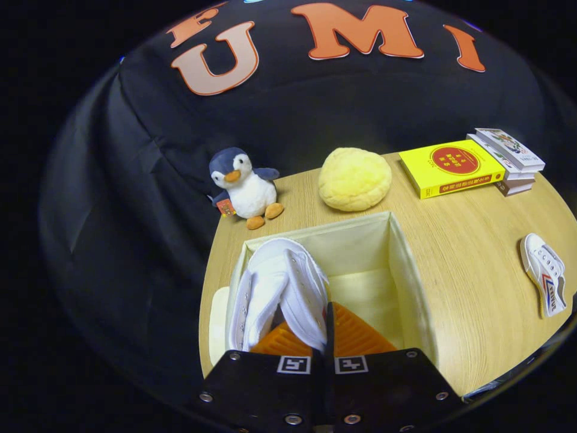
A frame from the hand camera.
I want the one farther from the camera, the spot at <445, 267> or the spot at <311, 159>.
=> spot at <311, 159>
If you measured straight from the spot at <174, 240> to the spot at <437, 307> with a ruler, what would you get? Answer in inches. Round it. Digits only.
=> 35
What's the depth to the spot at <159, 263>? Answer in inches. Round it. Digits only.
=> 27
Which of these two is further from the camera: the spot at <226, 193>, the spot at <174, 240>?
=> spot at <174, 240>
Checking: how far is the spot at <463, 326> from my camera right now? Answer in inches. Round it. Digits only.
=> 7
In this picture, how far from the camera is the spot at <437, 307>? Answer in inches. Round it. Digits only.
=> 8
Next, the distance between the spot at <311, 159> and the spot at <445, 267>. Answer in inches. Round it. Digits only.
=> 22
